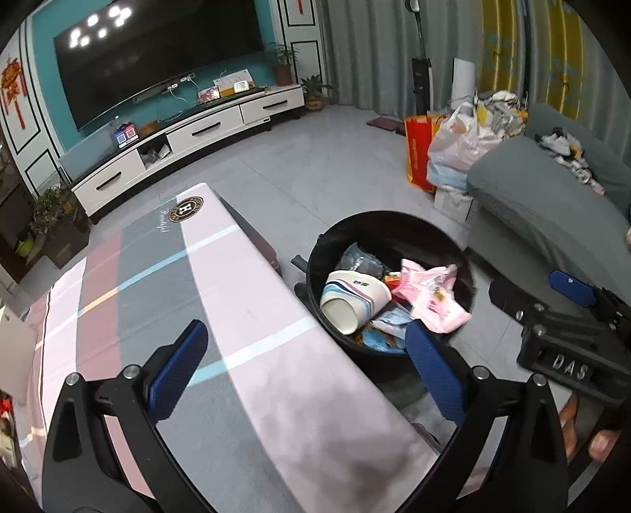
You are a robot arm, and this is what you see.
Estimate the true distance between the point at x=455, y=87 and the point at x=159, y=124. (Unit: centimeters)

Around 211.1 centimeters.

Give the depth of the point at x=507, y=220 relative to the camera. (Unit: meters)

Around 0.459 meters.

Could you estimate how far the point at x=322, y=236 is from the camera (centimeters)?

Around 32.6 centimeters.

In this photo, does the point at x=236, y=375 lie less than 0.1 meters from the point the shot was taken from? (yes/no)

No.

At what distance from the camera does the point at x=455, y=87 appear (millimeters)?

Around 1056 millimeters.

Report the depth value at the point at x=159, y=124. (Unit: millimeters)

Around 1415 millimeters.

